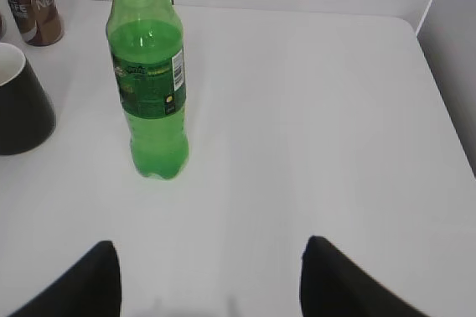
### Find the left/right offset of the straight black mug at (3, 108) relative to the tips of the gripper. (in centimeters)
It's 18.8cm left.

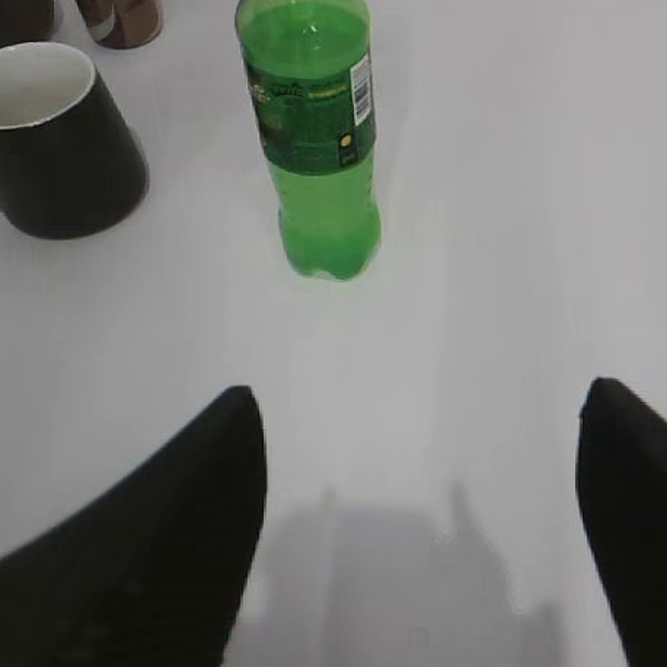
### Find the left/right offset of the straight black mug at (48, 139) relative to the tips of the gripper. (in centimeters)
It's 18.9cm left.

